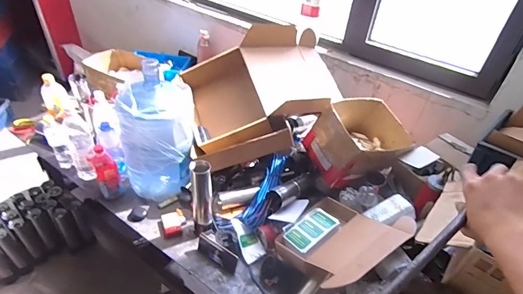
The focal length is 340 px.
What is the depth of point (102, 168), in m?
1.25
